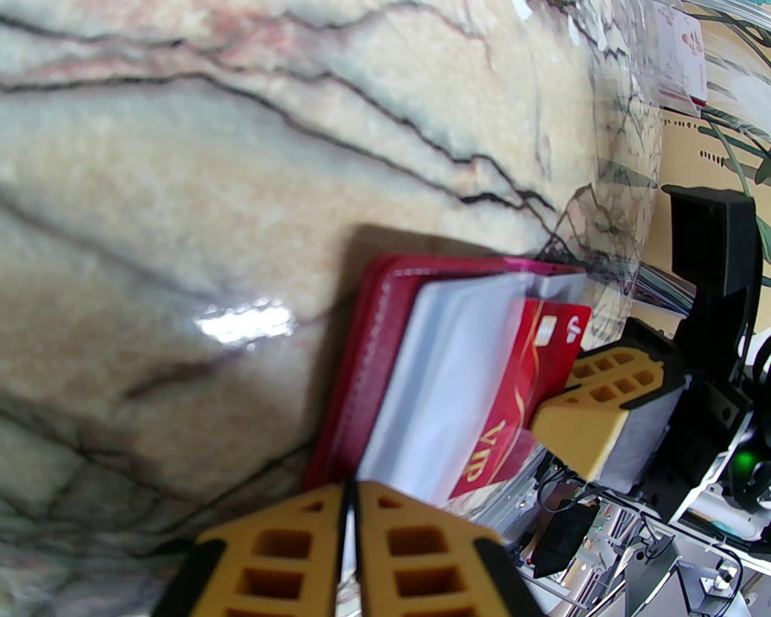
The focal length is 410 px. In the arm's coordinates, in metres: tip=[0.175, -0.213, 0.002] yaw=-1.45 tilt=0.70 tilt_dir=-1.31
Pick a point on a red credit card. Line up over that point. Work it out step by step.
Red credit card: pixel (517, 387)
Where the gripper would land: (327, 481)
Error right in the image ~ 0.074 m
Error up in the image ~ 0.000 m
Image right, in the arm's axes = (cos(yaw), sin(yaw)) = (cos(-1.45), sin(-1.45)) = (0.121, -0.993)
Image up, in the arm's axes = (-sin(yaw), cos(yaw)) = (0.993, 0.121)
Move = error right * image right + error up * image up = 0.074 * (0.121, -0.993) + 0.000 * (0.993, 0.121) = (0.009, -0.073) m
Goal = tip + move = (0.175, -0.213) + (0.009, -0.073) = (0.184, -0.286) m
Distance to move = sqrt(0.009**2 + (-0.073)**2) = 0.074 m
Lined up to begin with (within 0.02 m)? 0.074 >= 0.02, so no
